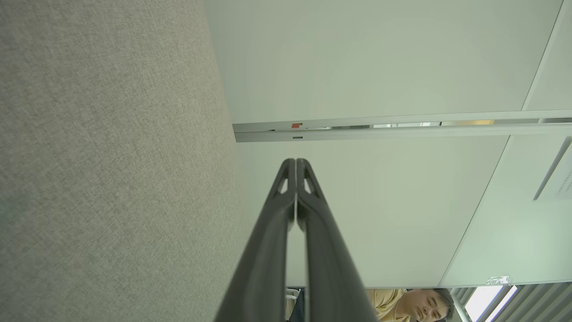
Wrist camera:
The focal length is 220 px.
What distance separates the point at (x=489, y=185) from the camera, in cm? Leave out the unit.
84.8

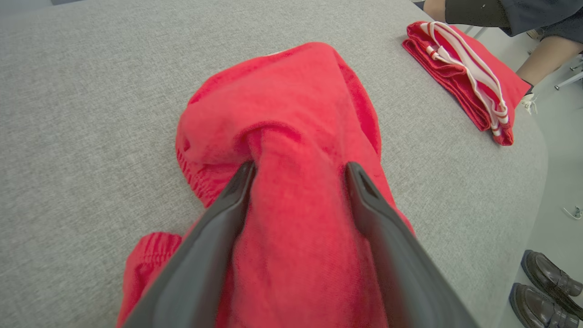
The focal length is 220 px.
What distance separates the point at (x=271, y=143) from the camera, in cm? Leave out the unit.
8.5

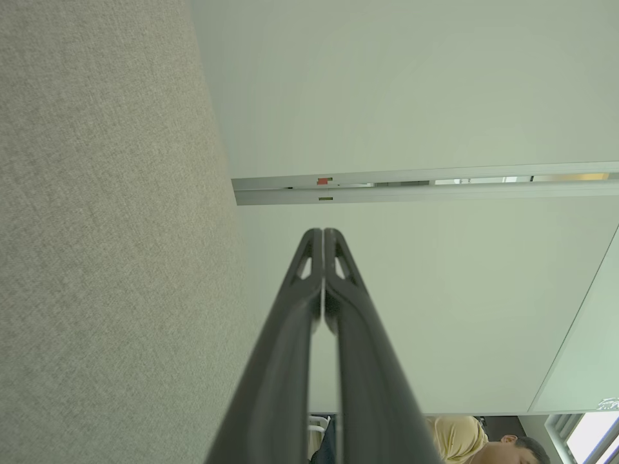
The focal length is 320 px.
What distance separates the point at (x=509, y=363) from the camera, in cm? Leave out the unit.
106.7

